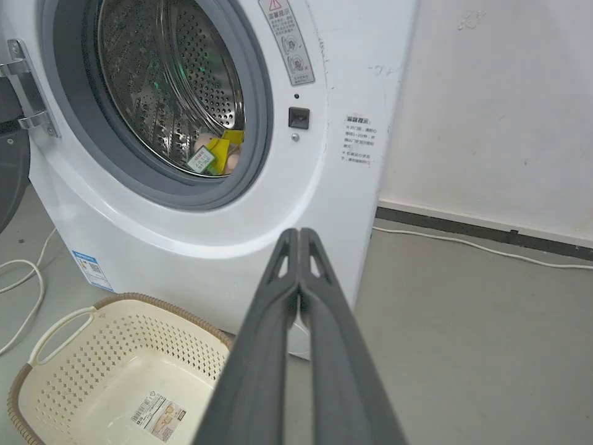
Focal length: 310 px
From the camera's point of view, which is nearer: point [95, 271] or point [448, 189]?
Point [95, 271].

Can you tell how far the plush laundry at [215, 155] is from the camera?
576 mm.

Quick sanity check: point [519, 76] more than 1500 mm out from the camera? (Y/N)
N.

What distance is there between point [95, 271] and the plush laundry at [215, 155]?
381 mm.

Give an estimate of the distance between point [281, 107] and point [519, 76].
631 mm.

Quick one: depth of point [340, 201]?
341 mm.

